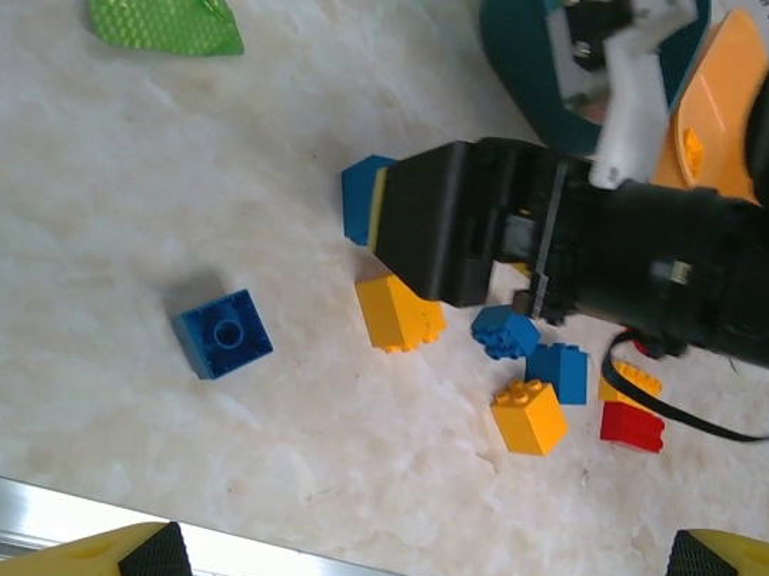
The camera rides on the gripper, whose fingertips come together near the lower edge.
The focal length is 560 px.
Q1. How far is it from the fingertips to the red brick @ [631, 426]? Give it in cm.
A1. Around 40.8 cm, I'd say.

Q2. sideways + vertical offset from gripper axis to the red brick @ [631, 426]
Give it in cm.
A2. Shift 16.8 cm to the right and 19.0 cm down.

